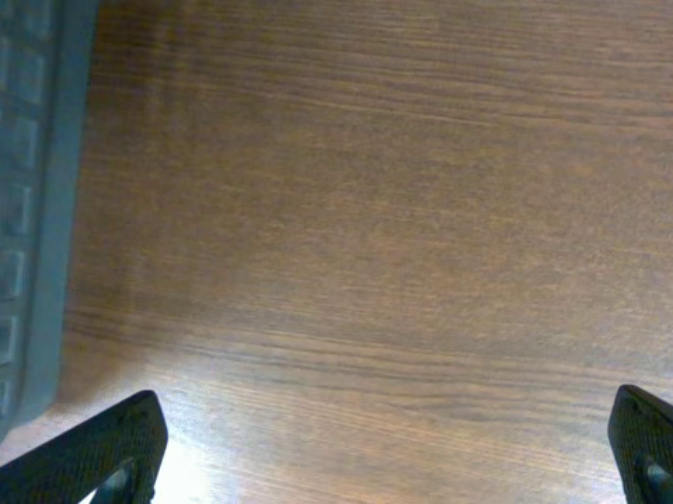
The grey basket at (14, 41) is positioned to the gripper's left.
Along the gripper's pointing direction, the grey basket lies ahead of the fingertips by 19.0 cm.
